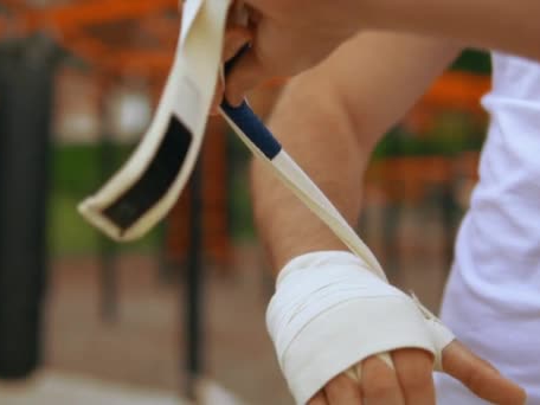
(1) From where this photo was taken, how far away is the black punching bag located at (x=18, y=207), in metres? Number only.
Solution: 4.816
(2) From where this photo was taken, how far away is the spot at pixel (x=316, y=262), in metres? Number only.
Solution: 2.512
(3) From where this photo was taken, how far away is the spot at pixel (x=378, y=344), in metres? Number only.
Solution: 2.385
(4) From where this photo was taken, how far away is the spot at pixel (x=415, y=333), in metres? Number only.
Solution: 2.397
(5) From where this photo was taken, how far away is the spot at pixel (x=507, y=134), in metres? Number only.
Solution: 2.676
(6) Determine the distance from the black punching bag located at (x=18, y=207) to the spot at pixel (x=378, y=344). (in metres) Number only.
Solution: 2.681
